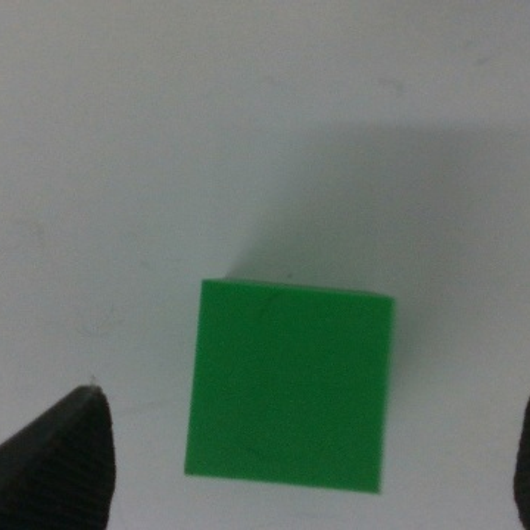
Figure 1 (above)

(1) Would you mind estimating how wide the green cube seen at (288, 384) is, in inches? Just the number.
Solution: 1.9
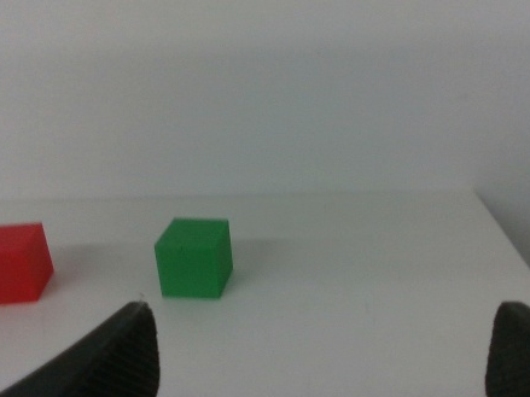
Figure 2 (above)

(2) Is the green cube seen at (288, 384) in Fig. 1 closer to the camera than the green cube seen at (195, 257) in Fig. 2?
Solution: yes
